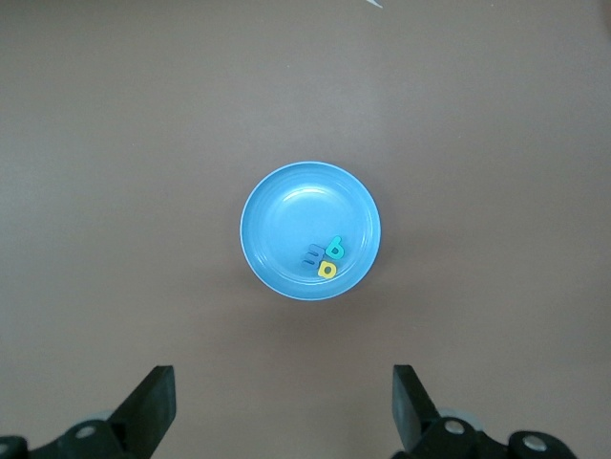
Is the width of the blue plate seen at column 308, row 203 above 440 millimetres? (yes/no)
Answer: no
